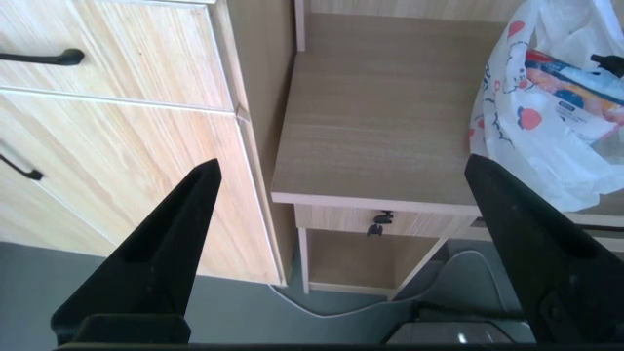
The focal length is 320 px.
Measured point to point, the spot at column 32, row 190 and the bag @ column 556, row 107 are 91.4 centimetres apart.
distance from the spot at column 145, row 97 to the spot at column 408, row 159 is roughly 37.0 centimetres
The spot at column 126, row 259 appears at a camera distance of 8.3 centimetres.
The spot at column 311, row 288 lies at a distance from the spot at column 126, row 259 of about 103.4 centimetres.
The range offset of the spot at column 311, row 288 beyond the bag @ column 556, row 107 is 68.6 centimetres.
